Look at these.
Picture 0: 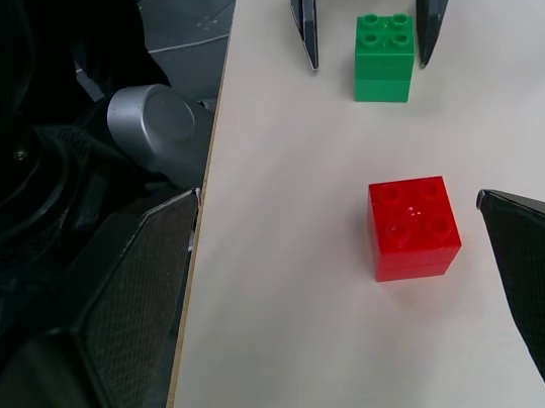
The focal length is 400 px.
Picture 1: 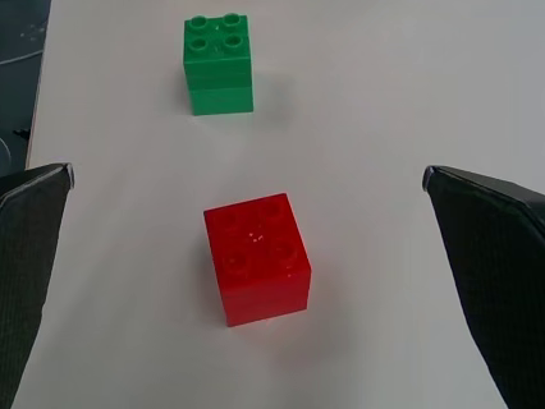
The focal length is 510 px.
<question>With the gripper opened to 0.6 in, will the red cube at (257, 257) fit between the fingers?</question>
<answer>No.</answer>
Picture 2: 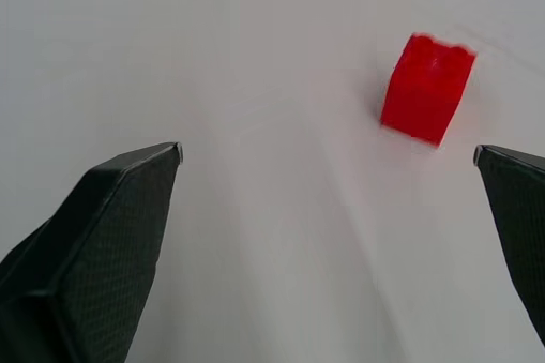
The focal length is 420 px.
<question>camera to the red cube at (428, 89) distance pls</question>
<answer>It's 7.4 in away.</answer>
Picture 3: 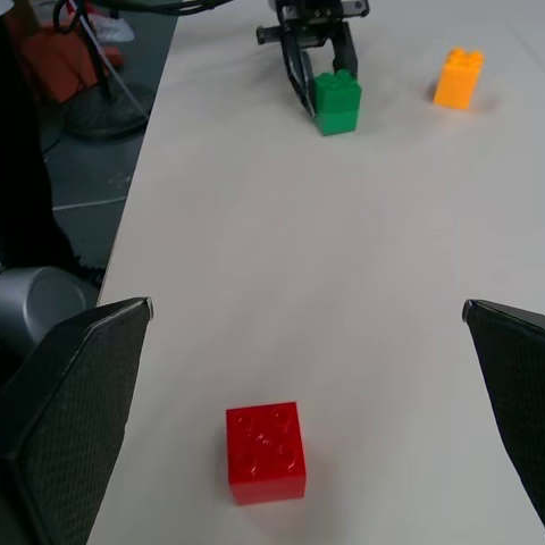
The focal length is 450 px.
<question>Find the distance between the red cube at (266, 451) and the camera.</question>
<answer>6.6 in from the camera.</answer>
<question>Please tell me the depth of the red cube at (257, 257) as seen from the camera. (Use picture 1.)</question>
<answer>The red cube at (257, 257) sits about 6.1 in away.</answer>
